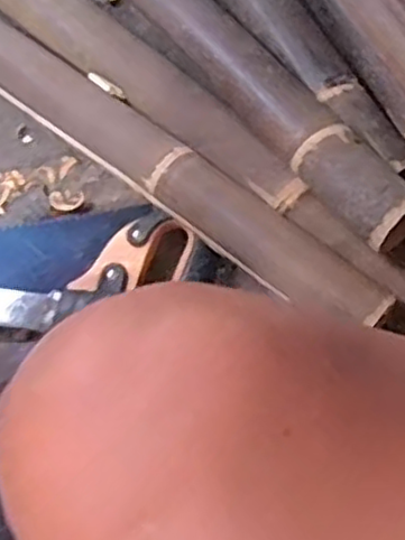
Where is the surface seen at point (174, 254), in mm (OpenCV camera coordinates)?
(-26, -16, 722)

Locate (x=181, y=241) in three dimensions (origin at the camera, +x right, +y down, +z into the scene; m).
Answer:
(-0.020, -0.029, 0.727)

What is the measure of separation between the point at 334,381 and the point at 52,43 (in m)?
0.627

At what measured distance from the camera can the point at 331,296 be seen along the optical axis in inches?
23.87

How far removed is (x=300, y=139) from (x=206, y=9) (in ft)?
0.578

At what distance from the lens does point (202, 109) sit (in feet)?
2.289

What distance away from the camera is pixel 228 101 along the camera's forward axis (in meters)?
0.694

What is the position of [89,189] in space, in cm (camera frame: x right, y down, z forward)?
(-11.5, -8.4, 77.2)

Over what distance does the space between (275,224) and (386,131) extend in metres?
0.145

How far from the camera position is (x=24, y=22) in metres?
0.773

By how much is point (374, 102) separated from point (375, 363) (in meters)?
0.492

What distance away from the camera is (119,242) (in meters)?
0.719

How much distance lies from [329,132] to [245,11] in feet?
0.622

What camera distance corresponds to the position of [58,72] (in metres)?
0.737

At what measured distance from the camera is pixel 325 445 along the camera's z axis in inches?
9.08

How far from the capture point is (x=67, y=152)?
778 mm

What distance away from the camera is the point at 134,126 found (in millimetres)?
705
